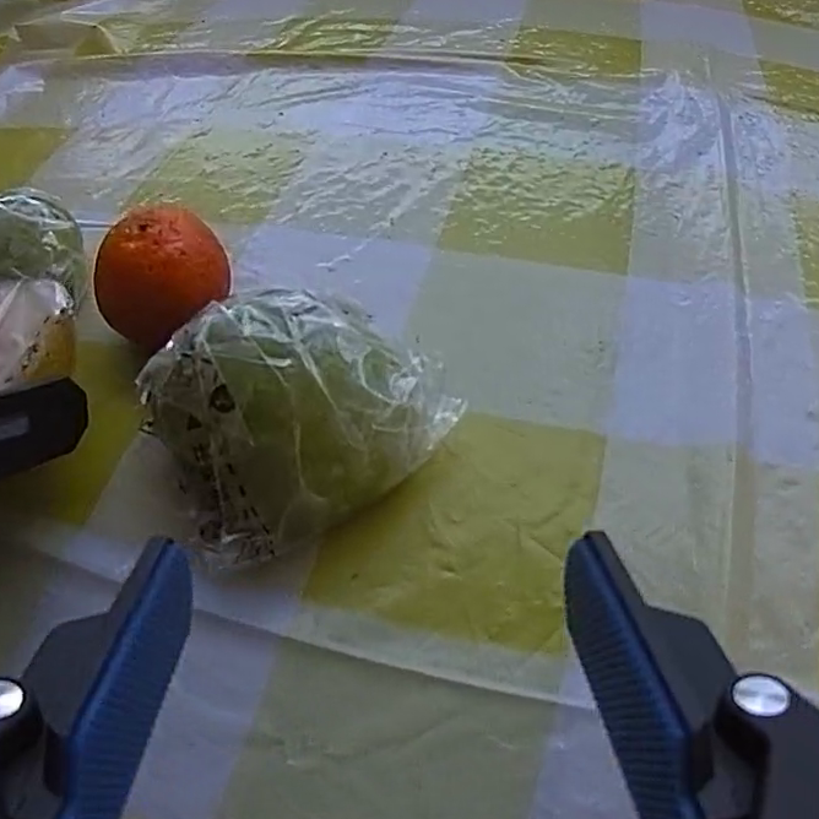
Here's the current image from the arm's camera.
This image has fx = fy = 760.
Assuming the lens faces south, is the orange located at (162, 261) west or east of the green fruit located at (285, 411)? east
Quick one: tapping the green fruit located at (285, 411) to move it nearer the orange located at (162, 261). right or left side, as seen in the image? right
A scanner reads this picture one horizontal line at a time, beginning with the top line. Which of the orange located at (162, 261) or the green fruit located at (285, 411) does it reach first? the orange
